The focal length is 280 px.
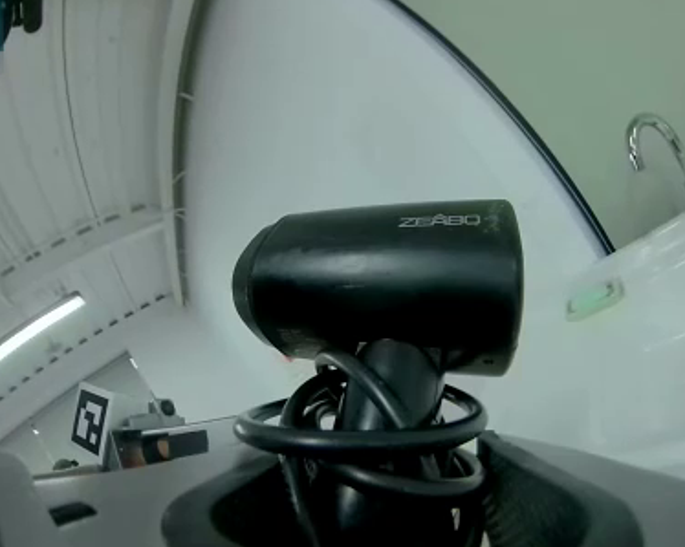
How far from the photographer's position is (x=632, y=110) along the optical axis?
364mm

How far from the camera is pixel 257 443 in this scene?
0.076 metres

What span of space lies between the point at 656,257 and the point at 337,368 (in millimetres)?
644

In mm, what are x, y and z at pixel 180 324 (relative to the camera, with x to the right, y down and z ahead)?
(-2070, 613, 3354)

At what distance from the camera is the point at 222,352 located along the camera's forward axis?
3314mm

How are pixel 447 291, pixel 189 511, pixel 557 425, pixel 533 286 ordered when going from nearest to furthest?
1. pixel 189 511
2. pixel 447 291
3. pixel 557 425
4. pixel 533 286

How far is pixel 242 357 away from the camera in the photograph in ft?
9.304

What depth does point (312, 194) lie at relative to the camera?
1.038 metres

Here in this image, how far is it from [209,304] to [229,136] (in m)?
1.991

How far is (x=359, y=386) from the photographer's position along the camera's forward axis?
3.68 inches

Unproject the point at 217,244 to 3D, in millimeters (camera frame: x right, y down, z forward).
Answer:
(-893, -211, 1952)

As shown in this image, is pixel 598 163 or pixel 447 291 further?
pixel 598 163

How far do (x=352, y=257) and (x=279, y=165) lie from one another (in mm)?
1125

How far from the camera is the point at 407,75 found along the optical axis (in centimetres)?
61.0

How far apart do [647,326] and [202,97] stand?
1.988 m

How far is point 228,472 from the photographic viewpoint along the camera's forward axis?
68 millimetres

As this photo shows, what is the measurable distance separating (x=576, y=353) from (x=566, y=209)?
1.026 ft

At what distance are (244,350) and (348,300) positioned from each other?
2.817m

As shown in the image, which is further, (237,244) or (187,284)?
(187,284)

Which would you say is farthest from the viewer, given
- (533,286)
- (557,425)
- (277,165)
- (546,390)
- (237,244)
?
(237,244)

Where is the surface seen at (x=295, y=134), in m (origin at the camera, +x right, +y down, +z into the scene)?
(-0.182, -0.505, 0.975)

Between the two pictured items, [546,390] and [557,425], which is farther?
[546,390]

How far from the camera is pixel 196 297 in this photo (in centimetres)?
313.0
